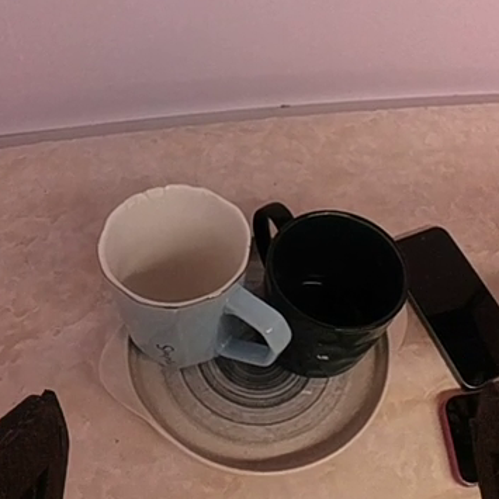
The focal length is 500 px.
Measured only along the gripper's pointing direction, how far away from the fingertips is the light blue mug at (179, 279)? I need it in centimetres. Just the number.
19.6
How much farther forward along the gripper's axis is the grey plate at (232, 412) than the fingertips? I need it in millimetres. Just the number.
144
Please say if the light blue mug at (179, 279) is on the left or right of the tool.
left
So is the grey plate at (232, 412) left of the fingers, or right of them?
left
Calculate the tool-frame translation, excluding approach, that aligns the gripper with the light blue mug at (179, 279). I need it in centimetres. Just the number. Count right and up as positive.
(-5.4, -11.2)
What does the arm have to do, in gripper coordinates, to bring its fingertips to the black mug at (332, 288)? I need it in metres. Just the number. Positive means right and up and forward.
(0.051, -0.139, 0.219)
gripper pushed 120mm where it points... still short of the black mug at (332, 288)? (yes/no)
Yes
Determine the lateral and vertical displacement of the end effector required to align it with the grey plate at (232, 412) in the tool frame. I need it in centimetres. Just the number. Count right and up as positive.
(-2.0, -18.6)
